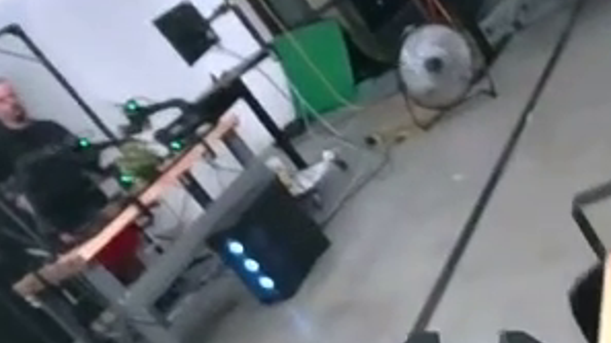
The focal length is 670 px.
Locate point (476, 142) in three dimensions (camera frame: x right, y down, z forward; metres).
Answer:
(0.958, -0.163, 3.674)

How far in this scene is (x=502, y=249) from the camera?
252.3 centimetres

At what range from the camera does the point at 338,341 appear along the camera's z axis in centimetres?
279.3

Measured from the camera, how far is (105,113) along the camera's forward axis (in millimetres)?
4610

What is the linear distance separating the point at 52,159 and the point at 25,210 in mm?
325

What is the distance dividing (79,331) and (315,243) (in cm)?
135.8

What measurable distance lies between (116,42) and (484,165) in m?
2.670

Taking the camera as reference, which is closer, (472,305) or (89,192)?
(472,305)

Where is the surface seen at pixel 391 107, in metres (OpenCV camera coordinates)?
(0.663, -0.474, 5.064)

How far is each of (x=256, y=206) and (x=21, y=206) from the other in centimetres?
126.7

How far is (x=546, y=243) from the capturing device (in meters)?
2.359

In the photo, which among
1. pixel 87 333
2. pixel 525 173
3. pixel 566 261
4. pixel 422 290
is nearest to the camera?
pixel 566 261

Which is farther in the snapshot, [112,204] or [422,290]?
[112,204]

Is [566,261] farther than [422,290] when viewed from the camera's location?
No

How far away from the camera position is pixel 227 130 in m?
4.490

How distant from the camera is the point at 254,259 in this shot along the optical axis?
3653 millimetres

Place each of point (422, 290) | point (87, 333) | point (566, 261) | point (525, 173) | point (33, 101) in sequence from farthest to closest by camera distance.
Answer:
point (33, 101) > point (87, 333) > point (525, 173) > point (422, 290) > point (566, 261)

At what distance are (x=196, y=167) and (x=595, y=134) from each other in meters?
2.498

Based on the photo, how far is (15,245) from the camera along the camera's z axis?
3925 mm

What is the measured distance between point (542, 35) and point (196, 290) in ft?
9.304

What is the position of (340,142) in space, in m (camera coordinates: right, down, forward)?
(0.276, -0.207, 5.050)

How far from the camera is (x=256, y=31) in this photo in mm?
5127

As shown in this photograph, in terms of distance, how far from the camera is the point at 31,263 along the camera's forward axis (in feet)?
12.634
